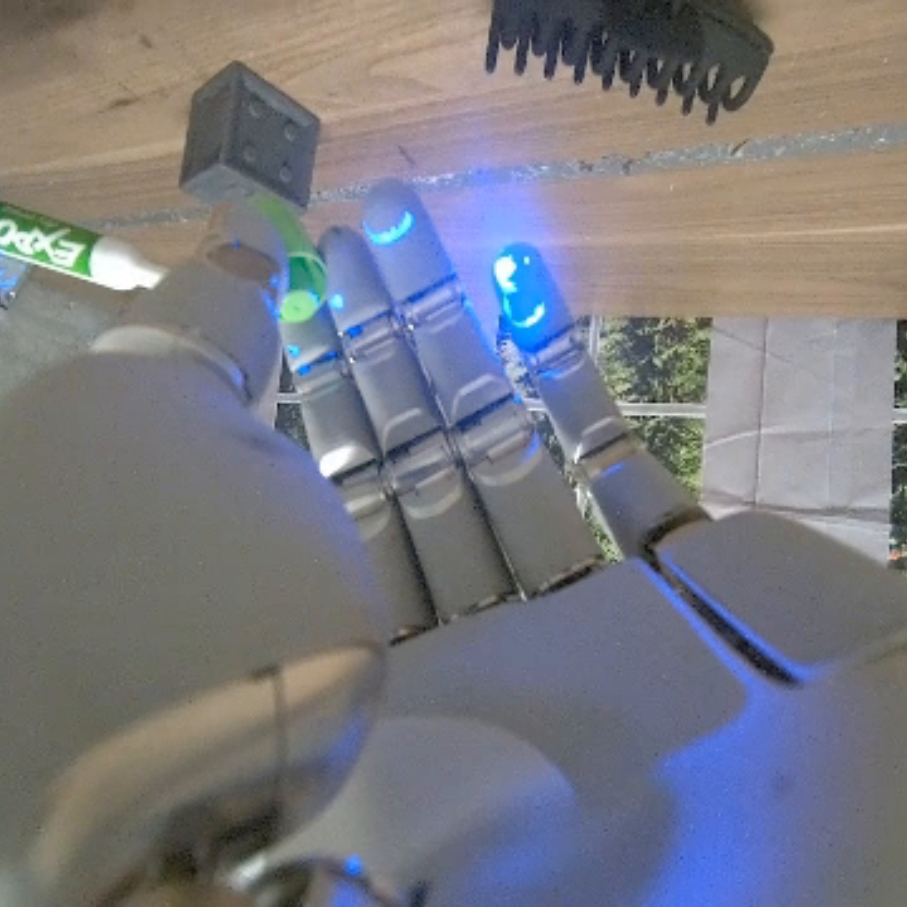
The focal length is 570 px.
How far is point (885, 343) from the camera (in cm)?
48.9
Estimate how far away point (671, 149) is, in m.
0.31
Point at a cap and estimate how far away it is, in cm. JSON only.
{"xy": [303, 270], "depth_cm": 12.2}
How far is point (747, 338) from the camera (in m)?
0.54
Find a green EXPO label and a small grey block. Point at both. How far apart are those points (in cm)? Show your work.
Green EXPO label: pixel (54, 253), depth ≈ 21.2 cm
Small grey block: pixel (253, 139), depth ≈ 30.5 cm
Gap in the image plane ≈ 9.7 cm
Depth gap = 30.5 - 21.2 = 9.3 cm
Straight-line distance = sqrt(gap in the image plane^2 + depth gap^2) = sqrt(9.7^2 + 9.3^2) = 13.4 cm
